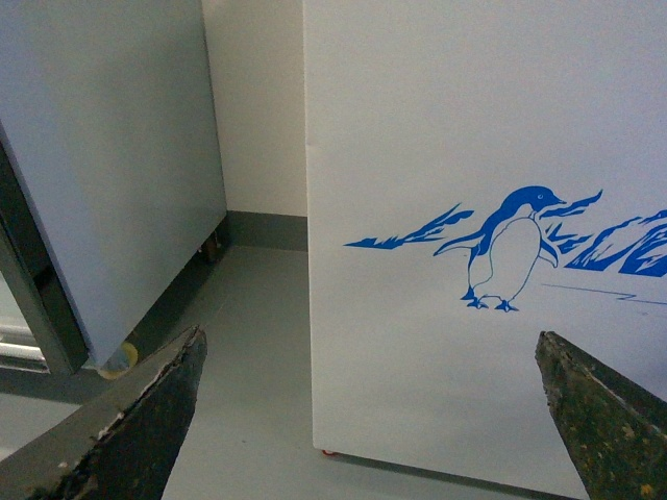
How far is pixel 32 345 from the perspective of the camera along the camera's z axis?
60.5 cm

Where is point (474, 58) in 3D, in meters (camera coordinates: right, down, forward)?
(0.102, -0.142, 0.297)

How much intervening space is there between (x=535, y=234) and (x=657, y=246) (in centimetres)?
9.7

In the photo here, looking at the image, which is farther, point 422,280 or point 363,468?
point 363,468

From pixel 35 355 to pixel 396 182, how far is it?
579 millimetres

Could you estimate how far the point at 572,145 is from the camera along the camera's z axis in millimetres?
315

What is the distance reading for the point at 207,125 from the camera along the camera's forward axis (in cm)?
90.9

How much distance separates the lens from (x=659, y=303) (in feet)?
1.215

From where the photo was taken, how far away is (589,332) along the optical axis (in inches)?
15.75

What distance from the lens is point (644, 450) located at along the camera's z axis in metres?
0.070

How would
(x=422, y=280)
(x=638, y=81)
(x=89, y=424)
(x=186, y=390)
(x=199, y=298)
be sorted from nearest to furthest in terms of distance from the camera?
1. (x=89, y=424)
2. (x=186, y=390)
3. (x=638, y=81)
4. (x=422, y=280)
5. (x=199, y=298)

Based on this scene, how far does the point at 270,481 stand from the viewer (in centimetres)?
57.9

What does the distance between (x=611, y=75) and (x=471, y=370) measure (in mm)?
303

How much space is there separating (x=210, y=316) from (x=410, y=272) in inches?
22.28

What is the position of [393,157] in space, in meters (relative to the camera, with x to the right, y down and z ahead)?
(0.050, -0.082, 0.346)

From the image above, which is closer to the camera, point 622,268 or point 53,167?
point 622,268

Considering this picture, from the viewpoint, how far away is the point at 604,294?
376 mm

